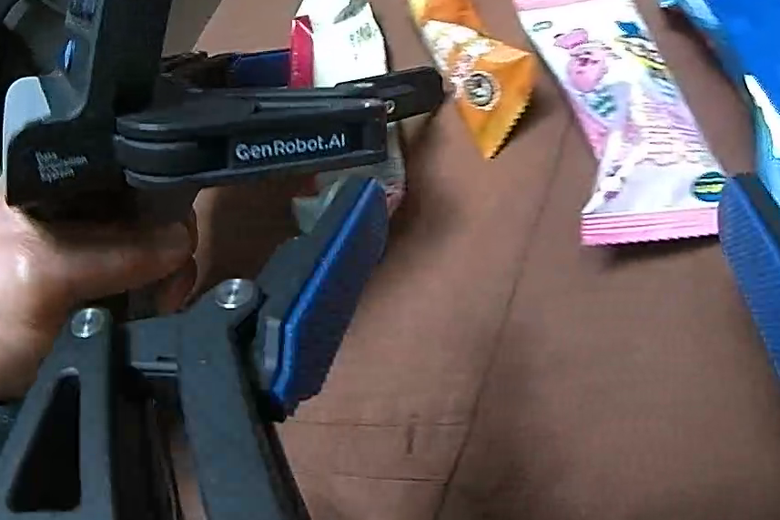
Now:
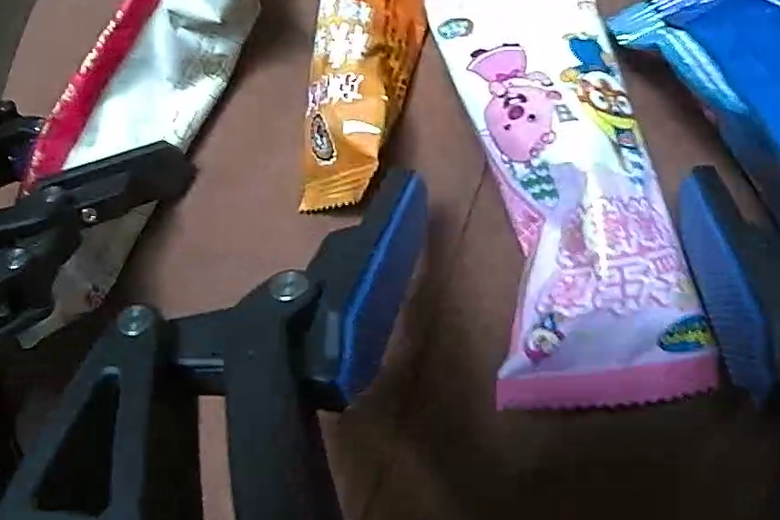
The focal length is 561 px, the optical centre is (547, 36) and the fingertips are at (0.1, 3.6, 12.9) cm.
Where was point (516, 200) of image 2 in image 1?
[590, 117]
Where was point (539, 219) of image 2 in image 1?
[604, 119]
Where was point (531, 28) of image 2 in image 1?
[591, 19]
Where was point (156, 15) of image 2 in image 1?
[319, 48]
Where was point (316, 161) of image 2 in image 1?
[479, 110]
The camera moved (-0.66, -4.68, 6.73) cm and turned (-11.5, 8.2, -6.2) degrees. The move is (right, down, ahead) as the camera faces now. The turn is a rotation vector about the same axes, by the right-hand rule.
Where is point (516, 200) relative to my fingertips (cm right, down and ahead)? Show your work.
Same point in image 1: (590, 117)
Lens distortion: small
Without the rotation = (590, 117) rotated by (11.5, -8.2, 6.2) degrees = (507, 4)
Shift in y = 4 - 200 = -196 px
Pixels from centre = 4 - 36 = -32 px
Depth = (focal length × move down - pixels from centre × move ahead) / shift = (561 × (-4.68) - (-32) × 6.73) / (-196) = (-2625.48 - (-215.36)) / (-196) = -2410.12 / (-196) = 12.3 cm
Right of the camera = (x - centre x) × depth / focal length = (516 - 547) × 12.3 / 561 = -0.7 cm
Down from the camera = (y - centre y) × depth / focal length = (200 - 36) × 12.3 / 561 = 3.6 cm
Offset = (right, down, depth) - fingertips = (-0.7, 3.6, 12.3) - (0.1, 3.6, 12.9) = (-0.8, 0.0, -0.6) cm
Would the fingertips close on that exact spot? yes
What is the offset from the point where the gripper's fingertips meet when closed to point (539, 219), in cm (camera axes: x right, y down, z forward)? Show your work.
Same point in image 1: (604, 119)
Lens distortion: small
Without the rotation = (604, 119) rotated by (11.5, -8.2, 6.2) degrees = (520, 7)
Shift in y = 7 - 219 = -212 px
Pixels from centre = 7 - 36 = -29 px
Depth = (focal length × move down - pixels from centre × move ahead) / shift = (561 × (-4.68) - (-29) × 6.73) / (-212) = (-2625.48 - (-195.17)) / (-212) = -2430.31 / (-212) = 11.5 cm
Right of the camera ≈ -0.2 cm
Down from the camera ≈ 3.9 cm
Offset = (right, down, depth) - fingertips = (-0.2, 3.9, 11.5) - (0.1, 3.6, 12.9) = (-0.3, 0.3, -1.4) cm
Would the fingertips close on that exact spot? yes
